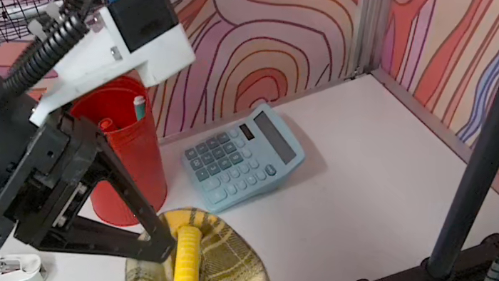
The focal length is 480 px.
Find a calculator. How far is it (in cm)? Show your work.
Position in the image: (241, 162)
Edges: (197, 188), (290, 131)
Span in pixels = sqrt((290 - 197)^2 + (188 - 131)^2) = 109 px
Physical span: about 14.7 cm
Distance = focal length * physical span / span in pixels = 480 * 14.7 / 109 = 64.7 cm
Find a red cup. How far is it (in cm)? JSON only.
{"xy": [141, 132], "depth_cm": 54.4}
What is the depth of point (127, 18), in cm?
24.9
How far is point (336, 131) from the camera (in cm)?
70.5
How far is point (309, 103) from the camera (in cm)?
75.1
